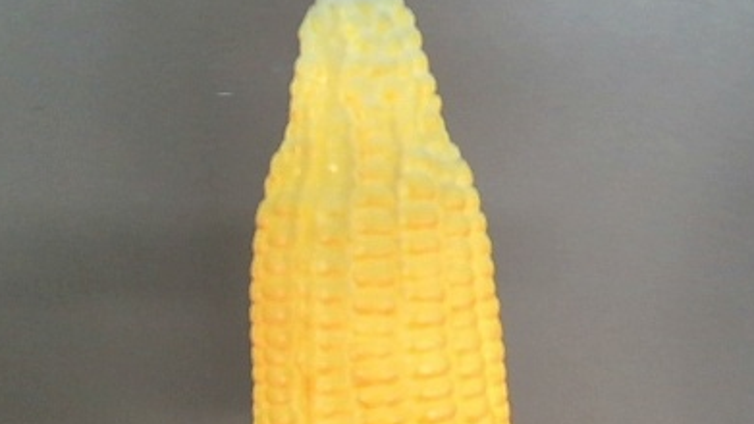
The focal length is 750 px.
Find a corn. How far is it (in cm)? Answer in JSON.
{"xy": [377, 345], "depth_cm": 11.9}
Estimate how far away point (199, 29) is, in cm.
29.4
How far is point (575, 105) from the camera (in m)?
0.302
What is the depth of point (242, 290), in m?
0.342
